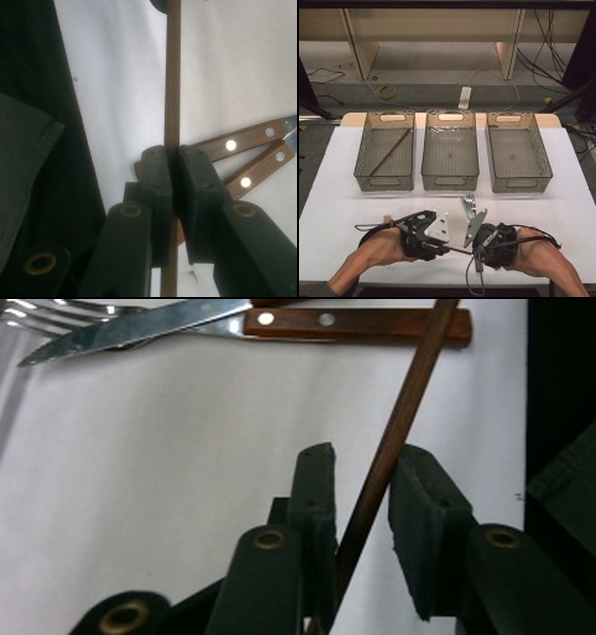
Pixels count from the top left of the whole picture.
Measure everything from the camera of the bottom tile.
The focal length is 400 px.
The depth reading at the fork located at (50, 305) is 20.1 centimeters.
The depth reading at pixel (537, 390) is 21.2 centimeters.
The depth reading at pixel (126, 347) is 18.8 centimeters.
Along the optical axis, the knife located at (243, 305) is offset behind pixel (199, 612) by 11.0 centimeters.
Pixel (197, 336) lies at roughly 18.7 centimeters from the camera.
